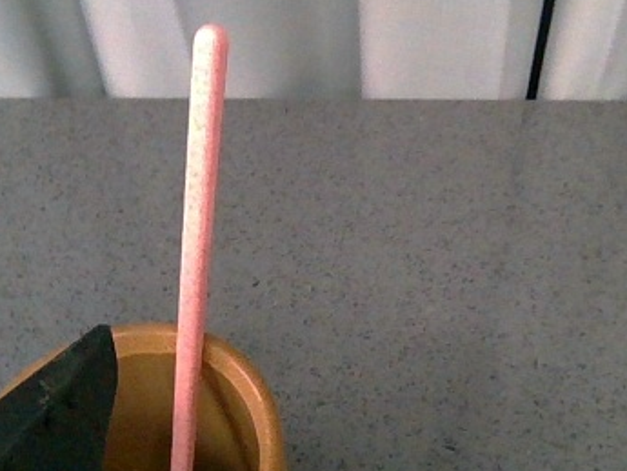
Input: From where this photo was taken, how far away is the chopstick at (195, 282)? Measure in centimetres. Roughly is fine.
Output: About 20 cm
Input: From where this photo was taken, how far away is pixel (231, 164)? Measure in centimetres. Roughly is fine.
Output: About 48 cm
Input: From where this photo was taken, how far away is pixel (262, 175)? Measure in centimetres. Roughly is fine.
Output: About 47 cm
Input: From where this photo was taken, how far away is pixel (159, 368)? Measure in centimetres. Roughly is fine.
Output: About 20 cm
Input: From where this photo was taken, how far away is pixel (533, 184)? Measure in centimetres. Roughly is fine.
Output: About 45 cm
